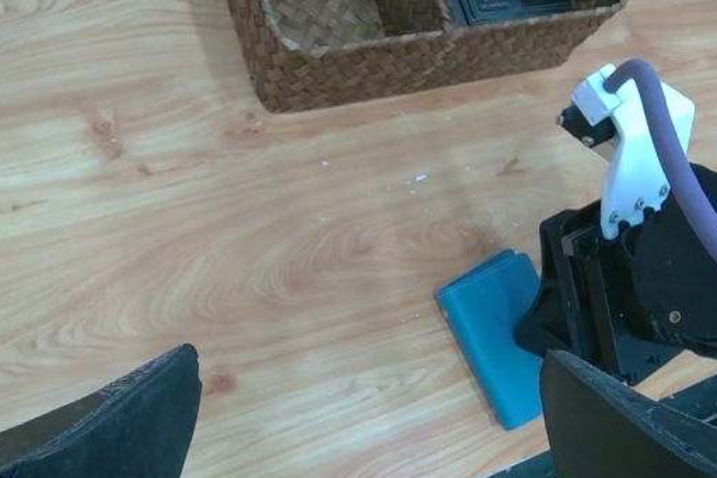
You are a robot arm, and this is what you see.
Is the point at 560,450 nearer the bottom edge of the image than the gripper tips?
Yes
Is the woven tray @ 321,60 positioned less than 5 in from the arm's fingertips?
No
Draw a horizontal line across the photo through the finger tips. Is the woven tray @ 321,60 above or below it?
Above
